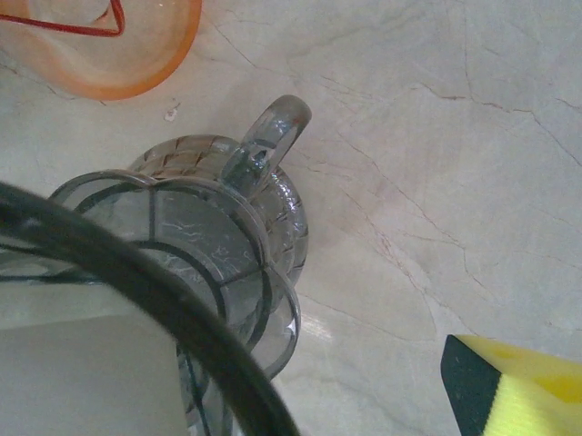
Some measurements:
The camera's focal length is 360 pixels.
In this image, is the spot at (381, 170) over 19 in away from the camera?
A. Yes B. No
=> B
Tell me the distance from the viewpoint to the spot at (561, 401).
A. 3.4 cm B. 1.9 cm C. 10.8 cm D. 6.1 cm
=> D
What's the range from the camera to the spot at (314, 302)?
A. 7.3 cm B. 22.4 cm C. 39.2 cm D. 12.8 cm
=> B
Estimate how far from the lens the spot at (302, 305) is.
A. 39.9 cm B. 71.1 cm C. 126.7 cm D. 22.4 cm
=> D
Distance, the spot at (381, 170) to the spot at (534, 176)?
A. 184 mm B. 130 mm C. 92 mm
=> C
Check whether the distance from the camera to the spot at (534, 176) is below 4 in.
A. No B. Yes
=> A
